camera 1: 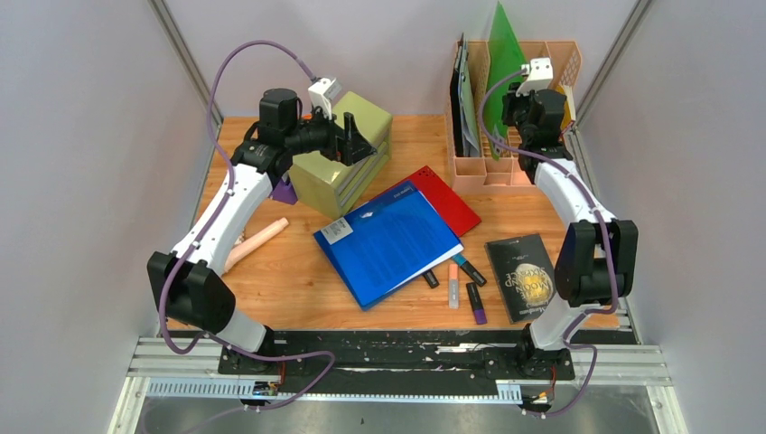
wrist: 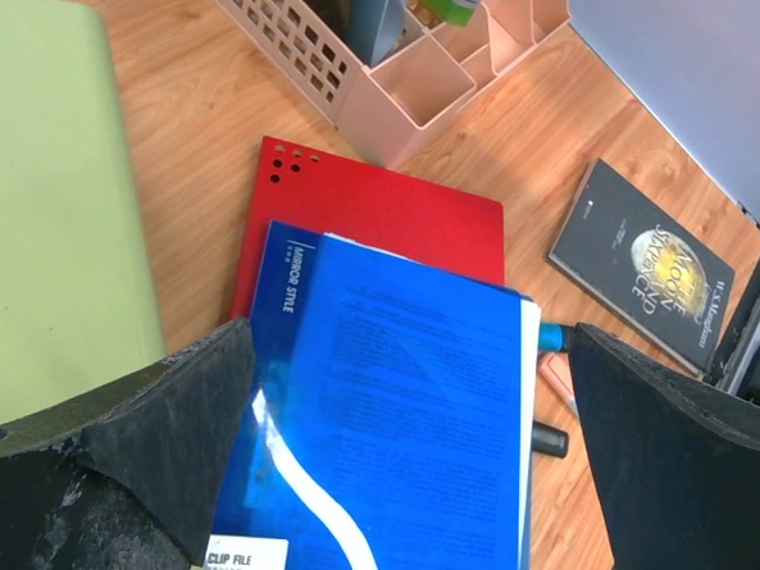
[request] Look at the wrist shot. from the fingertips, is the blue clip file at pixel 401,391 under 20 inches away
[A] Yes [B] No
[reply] A
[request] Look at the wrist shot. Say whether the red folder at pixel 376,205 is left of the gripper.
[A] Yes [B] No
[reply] A
